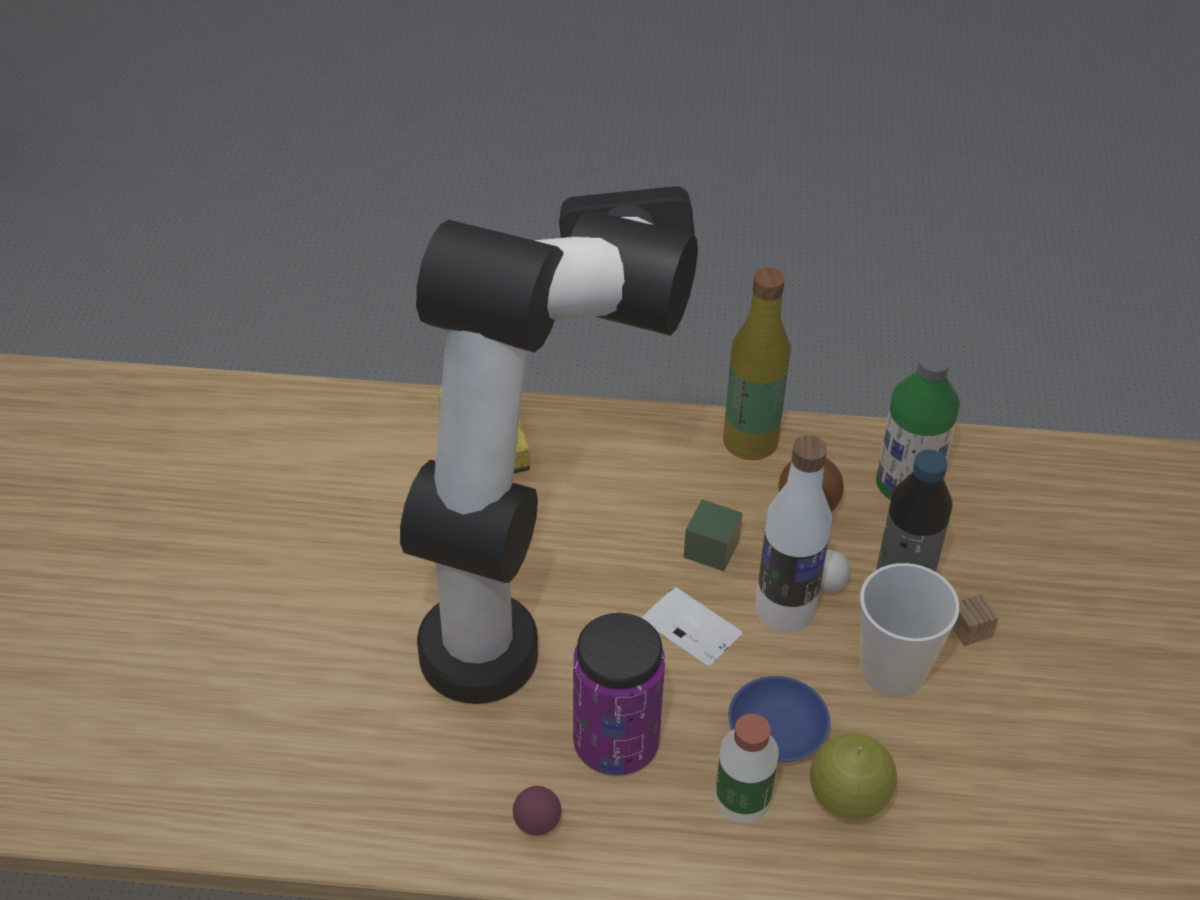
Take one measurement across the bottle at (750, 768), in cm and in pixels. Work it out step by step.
Physical size ≈ 4.9 cm
Edge pixels: (718, 764), (775, 772)
Apparent size = √((775 - 718)² + (772 - 764)²) = 58 px
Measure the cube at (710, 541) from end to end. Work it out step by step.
Physical size ≈ 6.1 cm
Edge pixels: (703, 564), (722, 506)
Apparent size = √((722 - 703)² + (564 - 506)²) = 61 px
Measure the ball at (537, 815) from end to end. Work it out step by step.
Physical size ≈ 4.2 cm
Edge pixels: (537, 786), (537, 835)
Apparent size = 835 - 786 = 49 px
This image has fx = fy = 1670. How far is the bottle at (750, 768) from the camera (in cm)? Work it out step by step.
Depth = focal length × physical size / apparent size = 1670 × 4.9 / 58 = 141.1 cm
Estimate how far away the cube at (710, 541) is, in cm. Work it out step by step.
Depth = focal length × physical size / apparent size = 1670 × 6.1 / 61 = 167.0 cm
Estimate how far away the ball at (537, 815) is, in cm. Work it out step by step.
Depth = focal length × physical size / apparent size = 1670 × 4.2 / 49 = 143.1 cm
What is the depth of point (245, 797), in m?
1.495
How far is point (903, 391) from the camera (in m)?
1.663
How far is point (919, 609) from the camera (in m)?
1.578
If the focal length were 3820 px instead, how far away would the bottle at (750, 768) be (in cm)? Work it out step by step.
Depth = focal length × physical size / apparent size = 3820 × 4.9 / 58 = 322.7 cm
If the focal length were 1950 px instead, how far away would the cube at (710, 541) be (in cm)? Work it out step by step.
Depth = focal length × physical size / apparent size = 1950 × 6.1 / 61 = 195.0 cm
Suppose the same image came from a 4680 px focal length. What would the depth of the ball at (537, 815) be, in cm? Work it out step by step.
Depth = focal length × physical size / apparent size = 4680 × 4.2 / 49 = 401.1 cm
